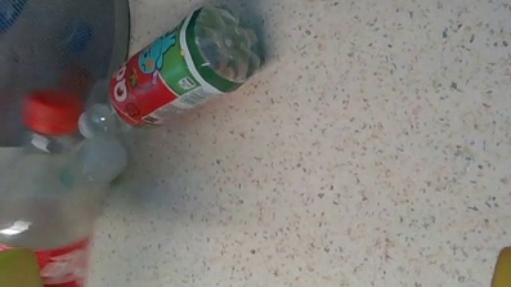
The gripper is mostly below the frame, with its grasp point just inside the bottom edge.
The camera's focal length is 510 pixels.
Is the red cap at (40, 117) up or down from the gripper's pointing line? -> Down.
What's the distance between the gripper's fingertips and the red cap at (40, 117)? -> 11.6 in.
